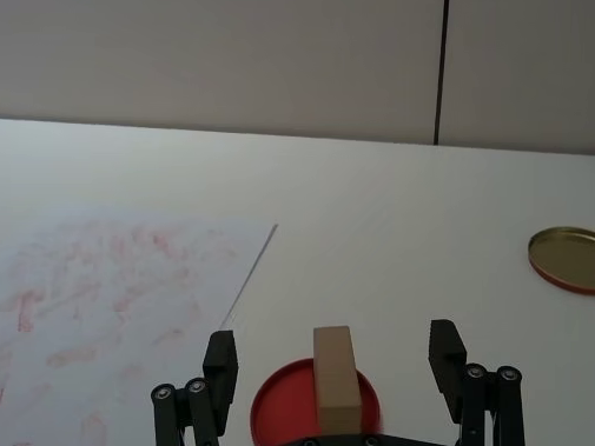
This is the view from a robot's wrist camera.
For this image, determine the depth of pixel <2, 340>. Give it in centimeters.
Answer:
30.3 cm.
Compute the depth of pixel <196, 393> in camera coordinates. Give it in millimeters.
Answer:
149 mm.
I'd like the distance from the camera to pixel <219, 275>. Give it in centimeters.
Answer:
33.6 cm.
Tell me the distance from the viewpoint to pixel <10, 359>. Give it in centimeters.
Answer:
28.9 cm.
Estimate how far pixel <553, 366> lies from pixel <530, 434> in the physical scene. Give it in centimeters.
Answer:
4.7 cm.
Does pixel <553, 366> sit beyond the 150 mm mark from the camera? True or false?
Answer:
True.
